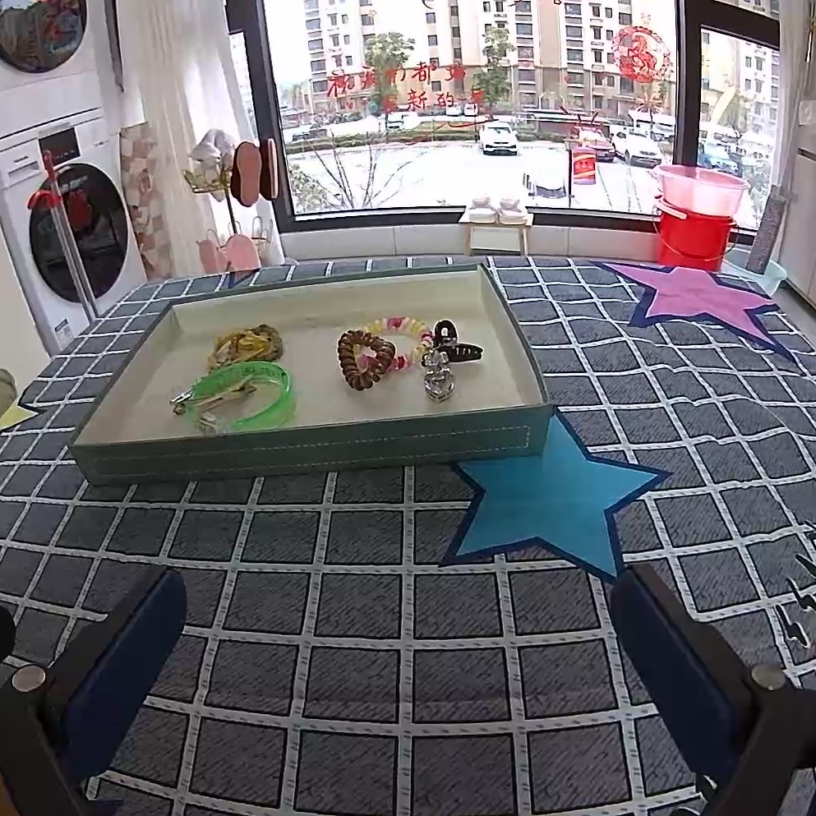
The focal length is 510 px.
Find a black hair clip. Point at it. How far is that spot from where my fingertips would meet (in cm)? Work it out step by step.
Where the fingertips would meet: pixel (400, 564), depth: about 12.9 cm
Black hair clip: pixel (444, 337), depth: about 35.4 cm
Forward = object depth - fingertip depth = 35.4 - 12.9 = 22.5 cm
Right of the fingertips: about 3.2 cm
Down from the fingertips: about -9.9 cm
Total distance = sqrt(forward^2 + right^2 + down^2) = sqrt(22.5^2 + 3.2^2 + (-9.9)^2) = 24.8 cm
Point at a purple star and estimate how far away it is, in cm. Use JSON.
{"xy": [677, 292], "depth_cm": 43.7}
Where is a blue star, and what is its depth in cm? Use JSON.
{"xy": [558, 496], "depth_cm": 25.4}
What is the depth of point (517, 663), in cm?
18.5
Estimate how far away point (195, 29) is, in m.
1.421
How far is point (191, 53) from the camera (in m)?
1.483
